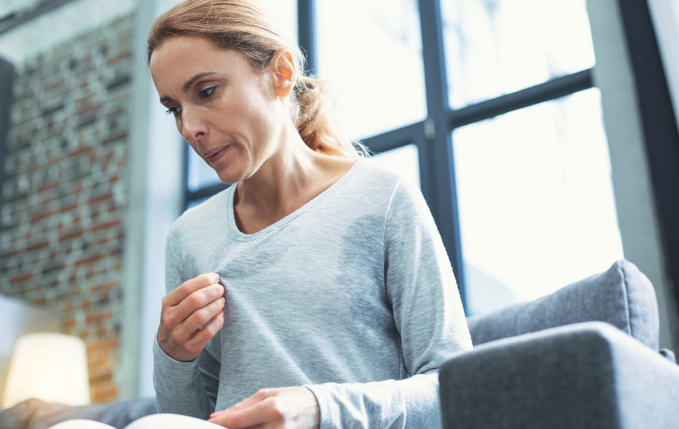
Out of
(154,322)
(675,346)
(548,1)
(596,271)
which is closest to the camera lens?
(675,346)

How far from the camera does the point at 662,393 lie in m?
0.68

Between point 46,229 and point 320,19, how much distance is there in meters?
2.16

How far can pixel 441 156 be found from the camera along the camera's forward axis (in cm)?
341

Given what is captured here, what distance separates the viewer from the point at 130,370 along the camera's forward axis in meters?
3.86

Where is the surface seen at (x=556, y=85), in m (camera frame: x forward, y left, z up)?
(3.20, -0.96, 0.57)

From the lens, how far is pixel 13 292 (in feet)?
14.9

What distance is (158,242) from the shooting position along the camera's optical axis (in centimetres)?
415

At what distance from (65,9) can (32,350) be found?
2.37 meters

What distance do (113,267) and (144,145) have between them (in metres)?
0.74

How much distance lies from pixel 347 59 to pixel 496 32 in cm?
86

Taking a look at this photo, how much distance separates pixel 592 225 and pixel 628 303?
1.72 m

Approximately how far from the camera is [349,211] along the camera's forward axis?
1179 millimetres

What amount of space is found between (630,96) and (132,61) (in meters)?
3.11

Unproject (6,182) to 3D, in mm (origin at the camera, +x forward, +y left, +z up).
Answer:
(4871, 2248, 216)

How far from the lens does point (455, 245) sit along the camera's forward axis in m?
3.23

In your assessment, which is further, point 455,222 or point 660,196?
point 455,222

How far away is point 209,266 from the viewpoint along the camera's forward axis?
1234 mm

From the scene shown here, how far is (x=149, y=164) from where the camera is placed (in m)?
4.22

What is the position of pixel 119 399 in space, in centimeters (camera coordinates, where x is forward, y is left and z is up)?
(384, 117, -98)

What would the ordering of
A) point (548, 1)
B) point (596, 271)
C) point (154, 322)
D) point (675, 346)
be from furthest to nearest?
point (154, 322), point (548, 1), point (596, 271), point (675, 346)

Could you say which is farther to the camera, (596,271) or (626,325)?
(596,271)
